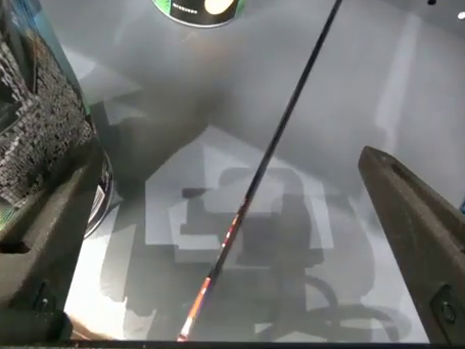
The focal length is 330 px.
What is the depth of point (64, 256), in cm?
8.7
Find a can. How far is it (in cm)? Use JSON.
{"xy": [203, 4], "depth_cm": 21.5}
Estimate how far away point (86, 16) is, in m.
0.23
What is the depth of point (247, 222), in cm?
18.0
